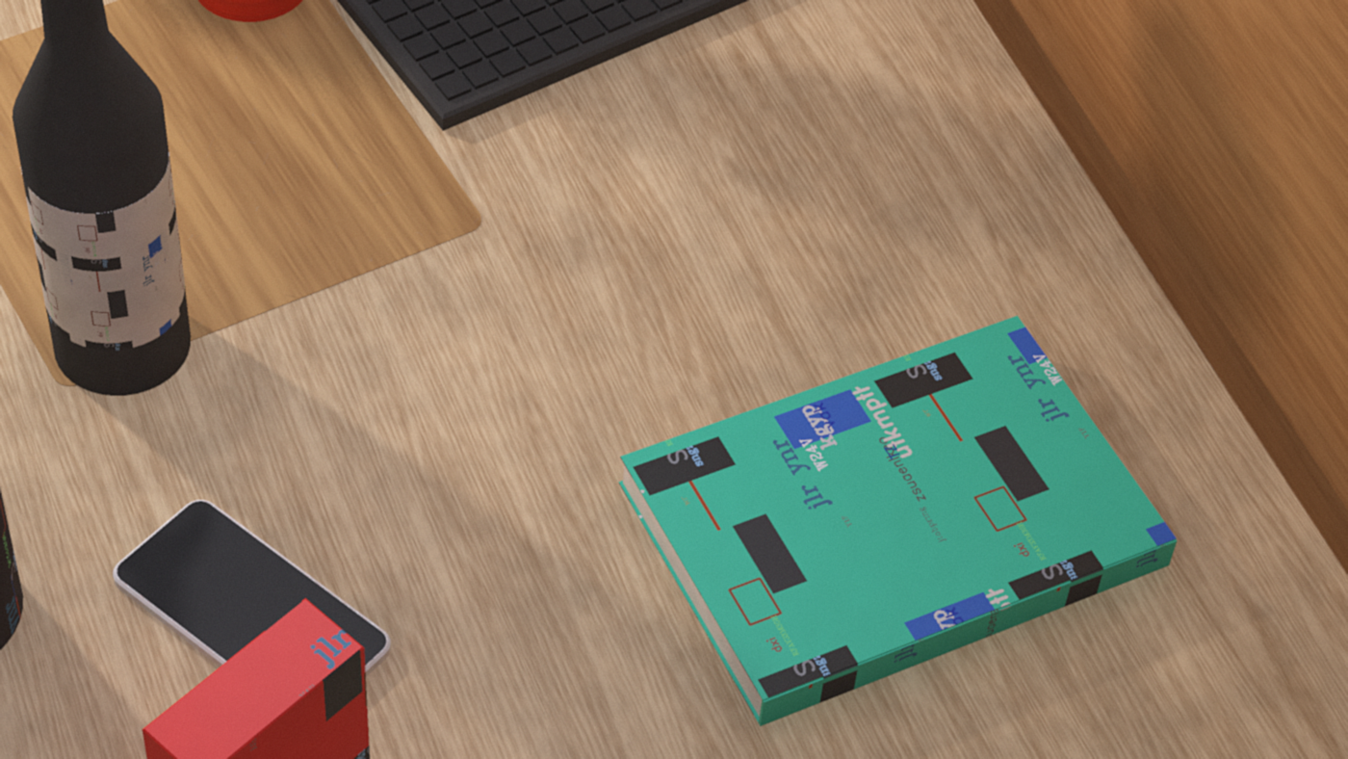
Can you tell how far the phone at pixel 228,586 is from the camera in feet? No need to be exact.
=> 5
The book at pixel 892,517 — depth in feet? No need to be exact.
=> 5
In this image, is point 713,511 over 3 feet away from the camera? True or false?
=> True
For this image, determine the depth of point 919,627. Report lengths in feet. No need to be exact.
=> 5
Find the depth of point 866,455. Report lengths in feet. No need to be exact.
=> 5
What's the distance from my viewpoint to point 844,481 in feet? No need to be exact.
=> 5
